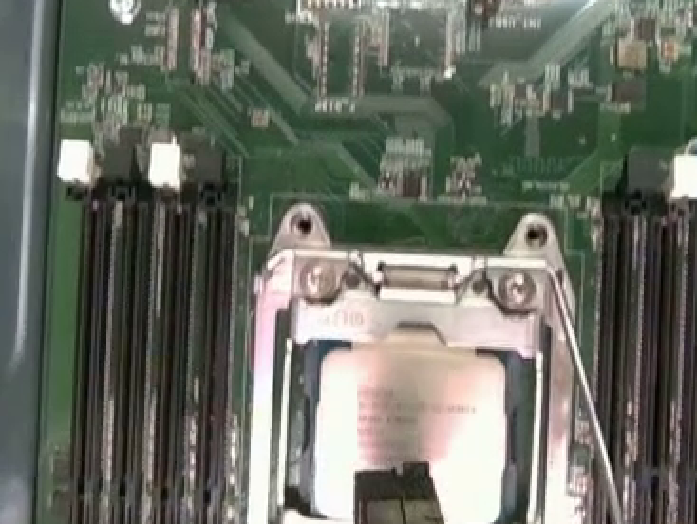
<question>Tell me the distance from the viewpoint to the spot at pixel (403, 437).</question>
<answer>17.6 cm</answer>
<question>Which is closest to the camera between the spot at pixel (335, 374) and the spot at pixel (430, 498)?</question>
<answer>the spot at pixel (430, 498)</answer>
<question>Give a pixel on the cpu cover, and its distance along the optical axis in centimeters. If something is missing from the image, reply "null".</question>
<answer>(395, 314), 17.6 cm</answer>
